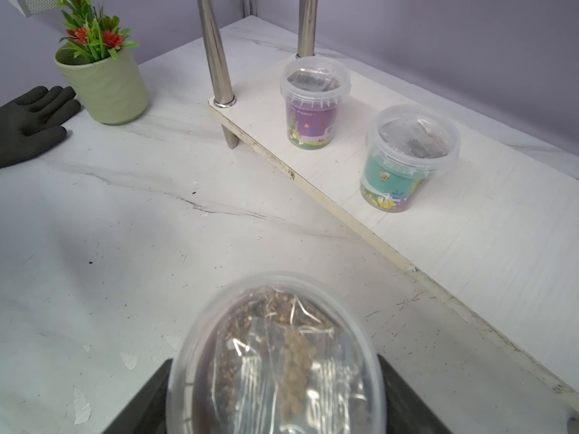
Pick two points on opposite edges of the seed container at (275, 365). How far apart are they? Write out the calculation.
Physical span ≈ 6.5 cm
Edges: (173, 364), (379, 364)
Span in pixels = 379 - 173 = 206 px
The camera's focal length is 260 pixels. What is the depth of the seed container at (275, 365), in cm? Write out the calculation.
Distance = focal length × physical span / span in pixels = 260 × 6.5 / 206 = 8.2 cm
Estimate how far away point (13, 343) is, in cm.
25.0
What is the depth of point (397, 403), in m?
0.066
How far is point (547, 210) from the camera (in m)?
0.239
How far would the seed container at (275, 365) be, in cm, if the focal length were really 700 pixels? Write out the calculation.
Distance = focal length × physical span / span in pixels = 700 × 6.5 / 206 = 22.1 cm
